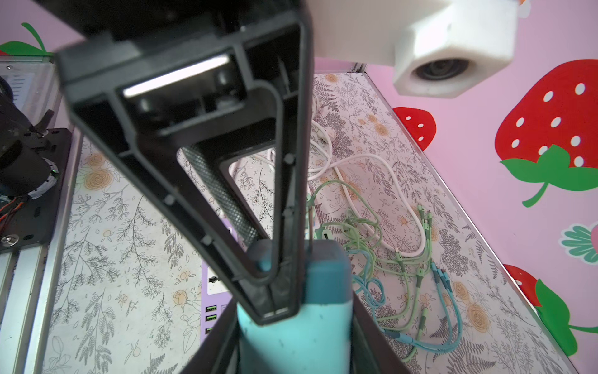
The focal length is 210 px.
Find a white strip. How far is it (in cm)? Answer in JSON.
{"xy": [216, 61], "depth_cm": 4.6}
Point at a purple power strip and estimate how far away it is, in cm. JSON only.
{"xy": [216, 298], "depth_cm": 27.3}
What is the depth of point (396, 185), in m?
0.470
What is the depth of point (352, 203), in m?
0.419
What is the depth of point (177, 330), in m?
0.274
